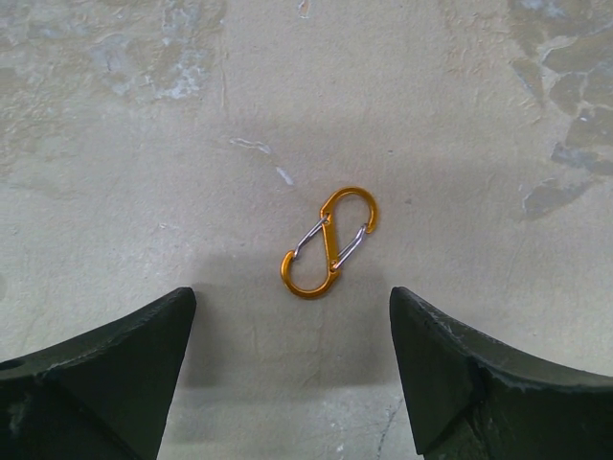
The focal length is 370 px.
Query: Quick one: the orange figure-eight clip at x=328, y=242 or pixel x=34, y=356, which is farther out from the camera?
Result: the orange figure-eight clip at x=328, y=242
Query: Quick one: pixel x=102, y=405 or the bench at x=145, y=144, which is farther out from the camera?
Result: the bench at x=145, y=144
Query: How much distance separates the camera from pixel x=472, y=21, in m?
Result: ~0.163 metres
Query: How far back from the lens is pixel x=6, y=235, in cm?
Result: ~14.9 centimetres
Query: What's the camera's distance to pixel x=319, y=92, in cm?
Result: ~15.8 centimetres
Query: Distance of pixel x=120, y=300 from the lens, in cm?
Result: ~15.1 centimetres
